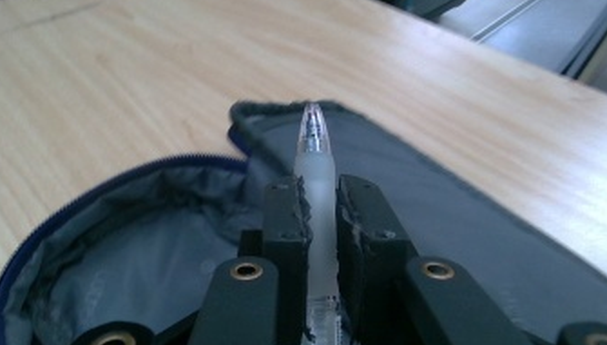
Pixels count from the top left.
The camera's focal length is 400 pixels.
Taking depth into account, the open pouch at pixel x=129, y=246 and the spot at pixel x=446, y=157 are 19.1 cm apart.
Taking depth into account, the spot at pixel x=535, y=222 and the spot at pixel x=287, y=235 are 19.2 cm apart.
Taking depth into account, the spot at pixel x=62, y=15 and the spot at pixel x=202, y=295 are 32.7 cm apart.
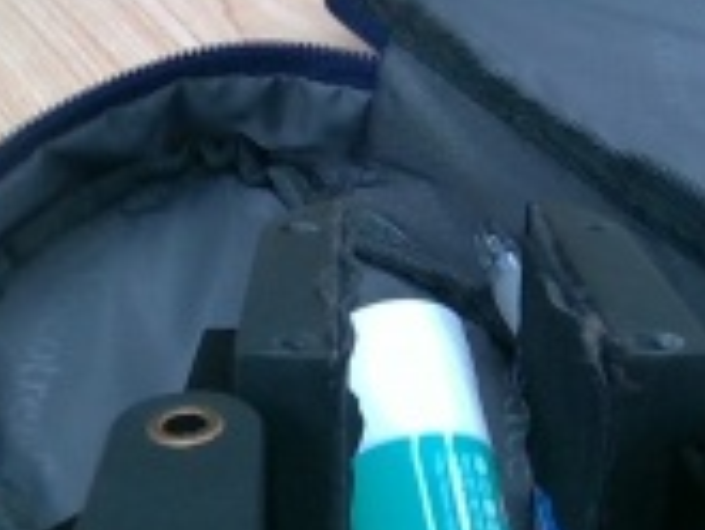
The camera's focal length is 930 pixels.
Taking depth into account, the white-and-green glue stick at pixel x=429, y=510 and the spot at pixel x=275, y=275 are 6.3 cm apart.
Taking depth into account, the spot at pixel x=630, y=138 and the spot at pixel x=241, y=113 are 8.0 cm apart.
Taking depth into account, the spot at pixel x=369, y=378 and the spot at pixel x=463, y=177 are 4.9 cm apart.
